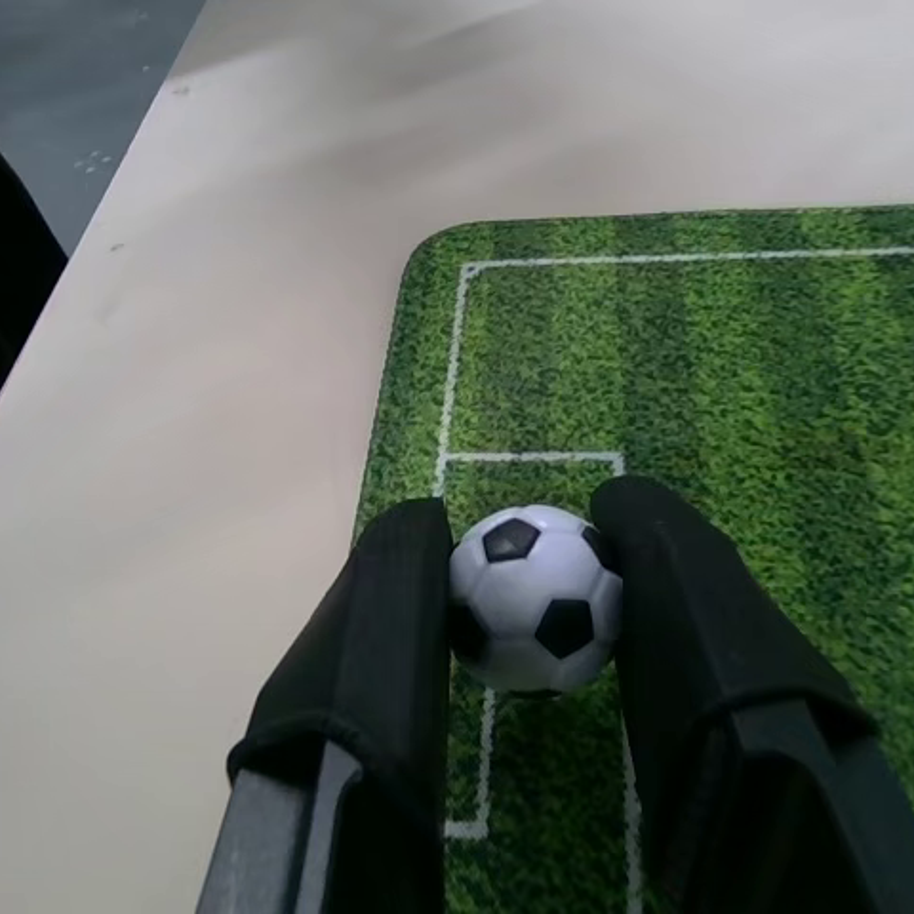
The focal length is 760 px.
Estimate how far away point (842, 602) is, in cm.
10.7
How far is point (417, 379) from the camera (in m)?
0.136
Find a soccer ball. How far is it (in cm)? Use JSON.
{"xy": [536, 589], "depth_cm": 7.9}
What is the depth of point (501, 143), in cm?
18.5
